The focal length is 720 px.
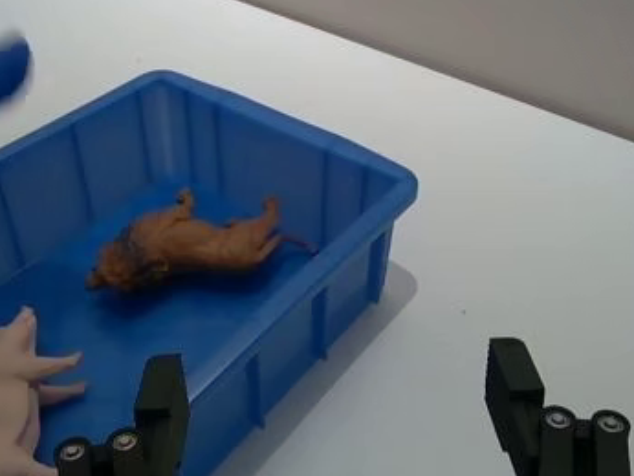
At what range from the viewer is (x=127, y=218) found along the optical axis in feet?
1.359

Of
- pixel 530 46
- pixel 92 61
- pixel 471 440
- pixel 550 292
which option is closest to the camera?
pixel 471 440

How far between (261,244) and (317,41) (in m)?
0.288

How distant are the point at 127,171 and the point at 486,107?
0.271m

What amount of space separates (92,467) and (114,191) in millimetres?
286

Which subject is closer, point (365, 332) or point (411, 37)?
point (365, 332)

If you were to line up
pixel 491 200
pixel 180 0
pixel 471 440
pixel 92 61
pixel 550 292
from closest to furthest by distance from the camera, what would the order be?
1. pixel 471 440
2. pixel 550 292
3. pixel 491 200
4. pixel 92 61
5. pixel 180 0

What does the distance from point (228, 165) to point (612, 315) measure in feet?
0.735

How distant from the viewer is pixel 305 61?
57.7 centimetres

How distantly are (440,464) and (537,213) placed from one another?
189 mm

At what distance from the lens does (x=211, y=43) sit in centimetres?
59.4

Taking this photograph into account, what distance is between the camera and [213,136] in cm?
40.9

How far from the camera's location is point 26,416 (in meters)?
0.284

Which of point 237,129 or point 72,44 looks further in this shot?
point 72,44

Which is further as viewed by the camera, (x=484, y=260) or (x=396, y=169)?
(x=484, y=260)

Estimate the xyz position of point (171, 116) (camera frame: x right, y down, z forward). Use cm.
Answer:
(-8.6, -7.2, 42.0)

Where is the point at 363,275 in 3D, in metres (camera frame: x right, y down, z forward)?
(0.023, 0.018, 0.353)

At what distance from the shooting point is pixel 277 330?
0.280m

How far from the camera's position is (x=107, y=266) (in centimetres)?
36.0

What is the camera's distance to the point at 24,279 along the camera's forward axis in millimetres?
375

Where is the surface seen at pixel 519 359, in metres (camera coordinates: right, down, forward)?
(0.046, 0.027, 0.165)

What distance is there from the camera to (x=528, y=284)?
394 millimetres

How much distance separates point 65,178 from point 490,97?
12.67 inches
